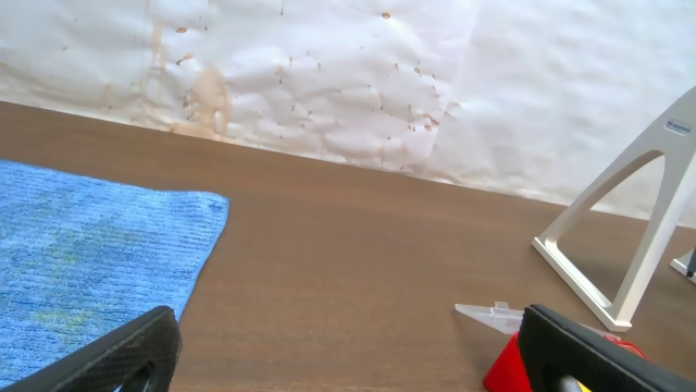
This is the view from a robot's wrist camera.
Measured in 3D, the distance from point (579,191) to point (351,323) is 64.7 centimeters.
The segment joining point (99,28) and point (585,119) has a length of 82.3 centimeters.
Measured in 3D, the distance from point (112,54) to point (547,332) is 62.2 centimeters.
